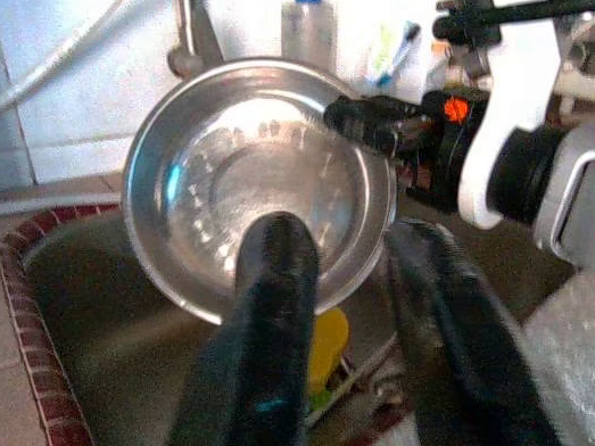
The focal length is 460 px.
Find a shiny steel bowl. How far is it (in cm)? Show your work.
Location: (234, 148)
Opposite edges: (124, 202), (392, 175)
Size in pixels = sqrt((392 - 124)^2 + (202 - 175)^2) = 269 px
Real size ≈ 14.5 cm
Distance from the camera = focal length * real size / size in pixels = 460 * 14.5 / 269 = 24.8 cm
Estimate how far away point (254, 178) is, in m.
0.26
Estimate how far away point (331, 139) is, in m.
0.26
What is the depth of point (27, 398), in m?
0.22
